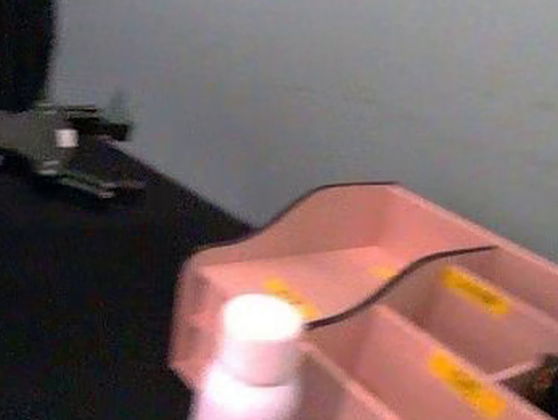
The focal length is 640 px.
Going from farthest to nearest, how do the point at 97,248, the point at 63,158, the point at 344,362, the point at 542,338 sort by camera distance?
1. the point at 97,248
2. the point at 63,158
3. the point at 344,362
4. the point at 542,338

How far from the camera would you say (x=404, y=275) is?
38.8cm

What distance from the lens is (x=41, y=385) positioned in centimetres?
40.8

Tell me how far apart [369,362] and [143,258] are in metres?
0.303

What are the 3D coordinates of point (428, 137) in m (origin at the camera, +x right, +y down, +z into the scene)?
(0.133, -0.063, 0.571)

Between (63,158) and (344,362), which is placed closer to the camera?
(344,362)

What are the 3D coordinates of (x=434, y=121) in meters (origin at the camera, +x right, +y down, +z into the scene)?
(0.137, -0.077, 0.566)

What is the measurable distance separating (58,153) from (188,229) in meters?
0.262

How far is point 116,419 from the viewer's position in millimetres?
392

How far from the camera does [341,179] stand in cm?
65.1

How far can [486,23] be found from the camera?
0.522 meters

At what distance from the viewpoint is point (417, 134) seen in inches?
22.82

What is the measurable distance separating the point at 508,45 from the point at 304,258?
0.764 ft

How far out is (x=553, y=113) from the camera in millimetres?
489

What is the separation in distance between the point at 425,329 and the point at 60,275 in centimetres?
31.8

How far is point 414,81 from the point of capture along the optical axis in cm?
57.7

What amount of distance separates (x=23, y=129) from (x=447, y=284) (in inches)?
12.55

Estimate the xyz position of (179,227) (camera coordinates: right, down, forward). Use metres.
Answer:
(-0.111, 0.021, 0.707)

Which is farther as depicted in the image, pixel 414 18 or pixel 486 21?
pixel 414 18

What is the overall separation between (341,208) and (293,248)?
5.0 cm

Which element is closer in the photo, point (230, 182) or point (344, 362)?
point (344, 362)

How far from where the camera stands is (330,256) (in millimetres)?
494

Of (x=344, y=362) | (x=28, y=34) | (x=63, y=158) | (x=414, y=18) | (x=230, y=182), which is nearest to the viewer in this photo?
(x=344, y=362)
